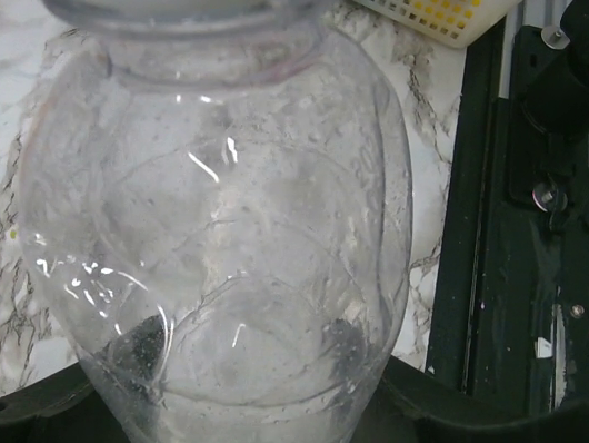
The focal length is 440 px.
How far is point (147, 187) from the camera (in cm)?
34.3
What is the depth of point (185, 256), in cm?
31.9
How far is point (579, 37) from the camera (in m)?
0.308
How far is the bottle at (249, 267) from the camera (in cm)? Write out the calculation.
Actual size ≈ 28.7 cm
Opposite edges: (28, 267), (407, 267)
Size in the image = 407 - 28 = 379 px
Depth = focal length · actual size / size in the image = 440 · 28.7 / 379 = 33.3 cm
